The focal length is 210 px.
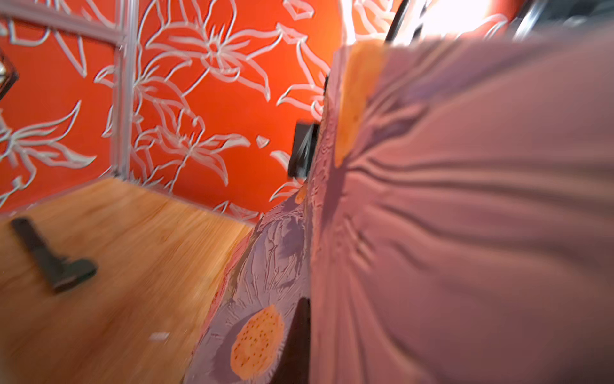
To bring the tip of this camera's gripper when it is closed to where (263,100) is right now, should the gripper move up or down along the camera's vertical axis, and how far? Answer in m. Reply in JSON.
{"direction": "up", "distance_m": 0.303}

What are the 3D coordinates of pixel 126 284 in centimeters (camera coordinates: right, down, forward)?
(-39.9, 20.2, 46.5)

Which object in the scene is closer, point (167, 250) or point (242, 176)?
point (167, 250)

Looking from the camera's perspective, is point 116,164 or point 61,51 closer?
point 61,51

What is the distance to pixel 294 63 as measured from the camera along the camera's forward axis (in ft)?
2.111

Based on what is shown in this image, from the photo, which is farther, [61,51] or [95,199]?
[95,199]

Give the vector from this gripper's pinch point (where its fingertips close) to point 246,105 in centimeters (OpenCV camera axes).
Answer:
(-20.7, -29.1, 59.3)

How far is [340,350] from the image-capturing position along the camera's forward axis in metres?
0.075

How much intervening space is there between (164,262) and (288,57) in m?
0.639

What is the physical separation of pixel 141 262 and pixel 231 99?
495mm

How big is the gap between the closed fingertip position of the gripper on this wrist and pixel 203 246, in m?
0.680

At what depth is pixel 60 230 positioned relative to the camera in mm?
534

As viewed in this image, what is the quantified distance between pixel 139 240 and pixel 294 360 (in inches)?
28.83

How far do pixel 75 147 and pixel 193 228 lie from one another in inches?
14.00

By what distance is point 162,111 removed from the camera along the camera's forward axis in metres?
0.707

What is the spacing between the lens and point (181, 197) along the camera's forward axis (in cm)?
75.9

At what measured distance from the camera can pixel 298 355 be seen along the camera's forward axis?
6.3 centimetres

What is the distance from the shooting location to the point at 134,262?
53.2 cm

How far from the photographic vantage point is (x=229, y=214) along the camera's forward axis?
2.483 ft

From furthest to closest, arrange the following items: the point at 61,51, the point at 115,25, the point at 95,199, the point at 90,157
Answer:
the point at 95,199 > the point at 90,157 > the point at 115,25 > the point at 61,51

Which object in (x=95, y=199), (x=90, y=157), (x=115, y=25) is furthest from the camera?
(x=95, y=199)

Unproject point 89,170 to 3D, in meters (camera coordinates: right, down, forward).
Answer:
(-0.635, -0.041, 0.616)

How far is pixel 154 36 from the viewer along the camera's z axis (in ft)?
2.128

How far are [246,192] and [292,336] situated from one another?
70.3cm

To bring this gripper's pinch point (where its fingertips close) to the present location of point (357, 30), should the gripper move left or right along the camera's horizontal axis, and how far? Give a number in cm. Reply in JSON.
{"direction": "right", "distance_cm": 12.5}

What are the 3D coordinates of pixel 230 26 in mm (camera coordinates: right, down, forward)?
(-238, -443, 636)

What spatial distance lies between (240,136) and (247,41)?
263 millimetres
